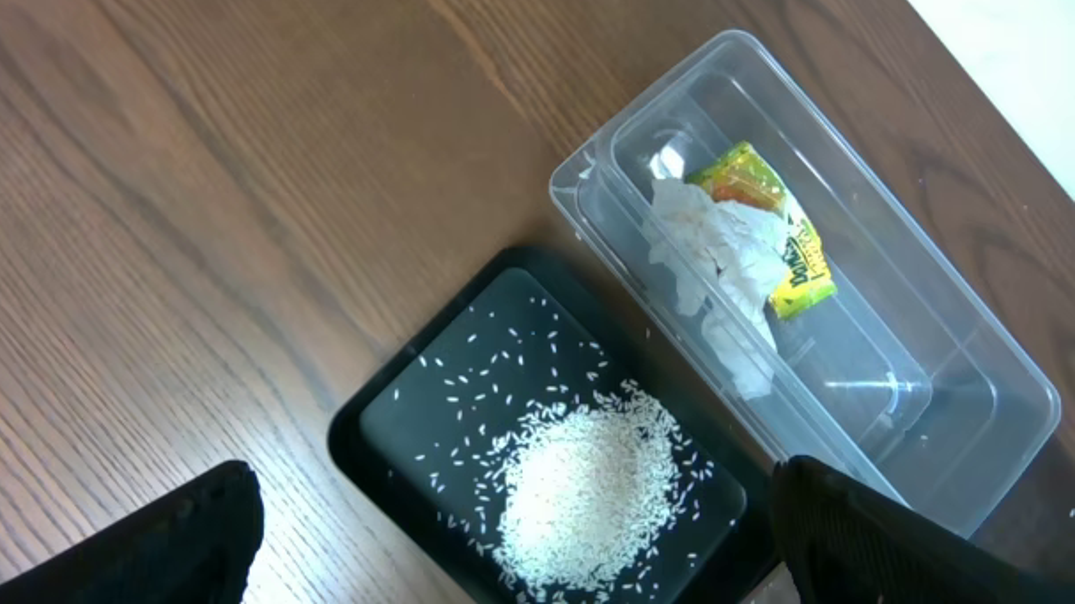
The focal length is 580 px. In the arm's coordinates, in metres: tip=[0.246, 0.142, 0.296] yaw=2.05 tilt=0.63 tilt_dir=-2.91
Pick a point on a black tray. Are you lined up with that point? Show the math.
Black tray: at (526, 302)
Where the gripper would land, going straight down: (429, 400)
Gap right in the picture ≈ 0.067 m
Gap up in the picture ≈ 0.070 m
Picture right, in the arm's axes = (cos(yaw), sin(yaw)) = (cos(2.05), sin(2.05)) = (-0.461, 0.887)
Picture up, in the arm's axes = (-sin(yaw), cos(yaw)) = (-0.887, -0.461)
Move = gap right · picture right + gap up · picture up = 0.067 · (-0.461, 0.887) + 0.070 · (-0.887, -0.461) = (-0.093, 0.027) m
New position = tip + move = (0.246, 0.142) + (-0.093, 0.027) = (0.153, 0.169) m
Length of the move = √((-0.093)² + 0.027²) = 0.097 m
Lined up (within 0.02 m)? 0.097 ≥ 0.02, so no
